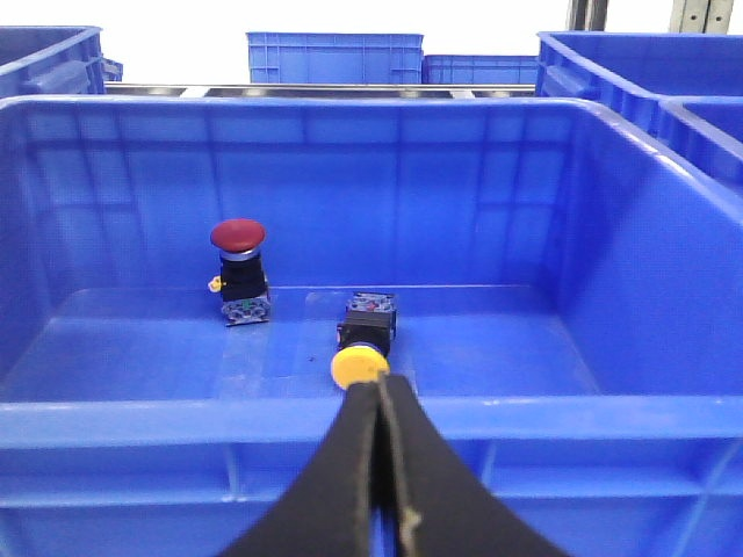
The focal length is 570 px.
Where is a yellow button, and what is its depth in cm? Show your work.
Location: (356, 364)
Edge pixels: (332, 372), (384, 358)
Size in the image = √((384 − 332)² + (372 − 358)²) = 54 px
Actual size ≈ 3.4 cm
Distance = focal length × actual size / size in the image = 570 × 3.4 / 54 = 35.9 cm
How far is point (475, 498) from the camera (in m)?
0.073
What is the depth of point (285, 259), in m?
0.445
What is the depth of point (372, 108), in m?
0.391
